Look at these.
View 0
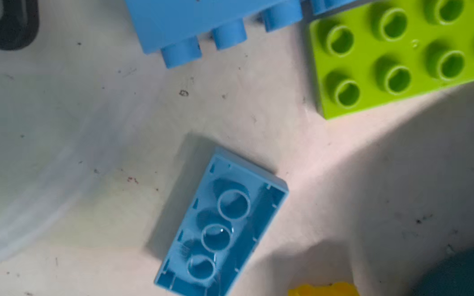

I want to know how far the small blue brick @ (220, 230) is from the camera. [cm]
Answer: Estimated at 13 cm.
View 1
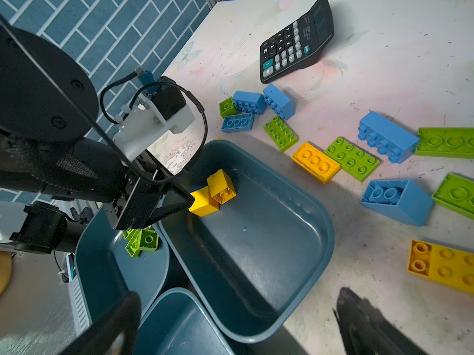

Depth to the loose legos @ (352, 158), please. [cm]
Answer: Approximately 27 cm.
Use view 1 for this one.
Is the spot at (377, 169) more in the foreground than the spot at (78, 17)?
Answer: Yep
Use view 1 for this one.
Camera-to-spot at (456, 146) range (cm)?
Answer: I'd say 23 cm.
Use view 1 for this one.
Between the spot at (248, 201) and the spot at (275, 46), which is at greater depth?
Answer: The spot at (275, 46).
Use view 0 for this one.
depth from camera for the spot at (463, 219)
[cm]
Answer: Roughly 13 cm from the viewpoint.
